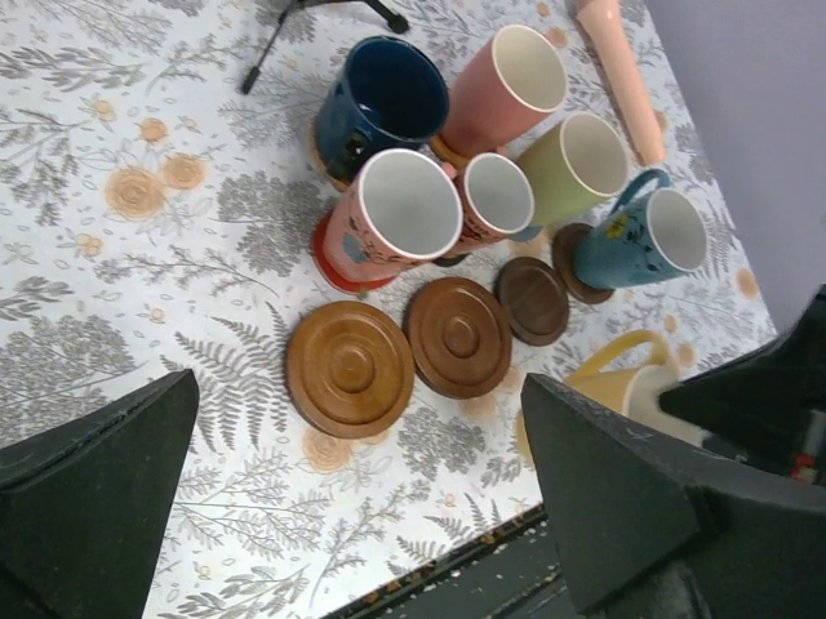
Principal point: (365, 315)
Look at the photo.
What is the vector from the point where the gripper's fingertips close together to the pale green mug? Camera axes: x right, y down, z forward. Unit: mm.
(172, -138, 318)
